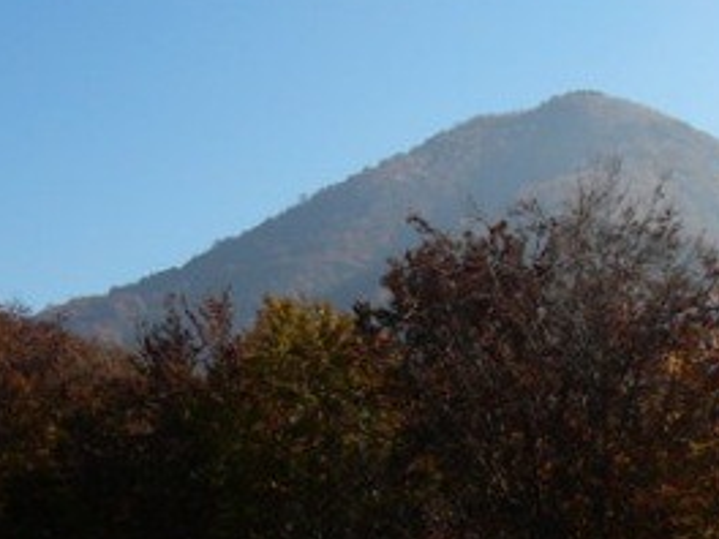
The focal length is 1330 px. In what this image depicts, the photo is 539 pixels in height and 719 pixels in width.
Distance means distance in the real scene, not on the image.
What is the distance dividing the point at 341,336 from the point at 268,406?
250 centimetres

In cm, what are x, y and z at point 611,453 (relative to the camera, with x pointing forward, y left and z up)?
(1773, -340, -249)

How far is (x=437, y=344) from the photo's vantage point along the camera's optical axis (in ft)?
69.5

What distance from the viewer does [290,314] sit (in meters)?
27.5

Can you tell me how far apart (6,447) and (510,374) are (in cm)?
1971

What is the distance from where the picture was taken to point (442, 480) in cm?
2044

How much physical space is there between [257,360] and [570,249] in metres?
7.91

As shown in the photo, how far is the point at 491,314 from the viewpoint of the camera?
66.3 feet

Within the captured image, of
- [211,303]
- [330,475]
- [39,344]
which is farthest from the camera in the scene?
[39,344]

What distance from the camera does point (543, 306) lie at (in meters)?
19.2

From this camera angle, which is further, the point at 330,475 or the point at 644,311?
the point at 330,475

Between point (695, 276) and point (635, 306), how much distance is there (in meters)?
2.22

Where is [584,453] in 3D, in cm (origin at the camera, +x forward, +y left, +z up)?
(1790, -305, -251)

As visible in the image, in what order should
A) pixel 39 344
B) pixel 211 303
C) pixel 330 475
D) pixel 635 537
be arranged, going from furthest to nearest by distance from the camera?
pixel 39 344 > pixel 211 303 > pixel 330 475 > pixel 635 537

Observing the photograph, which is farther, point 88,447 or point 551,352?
point 88,447

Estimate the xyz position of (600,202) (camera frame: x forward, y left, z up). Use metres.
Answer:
(20.18, -3.68, 1.02)

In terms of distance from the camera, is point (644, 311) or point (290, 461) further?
point (290, 461)

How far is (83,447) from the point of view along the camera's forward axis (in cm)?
2546

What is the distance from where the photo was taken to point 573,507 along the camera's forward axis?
17.8 metres

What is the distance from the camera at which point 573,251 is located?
19.6 m

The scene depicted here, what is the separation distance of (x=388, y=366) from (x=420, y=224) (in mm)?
2880

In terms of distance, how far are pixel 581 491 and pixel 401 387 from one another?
5273 mm

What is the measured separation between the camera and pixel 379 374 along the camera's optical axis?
24.5m
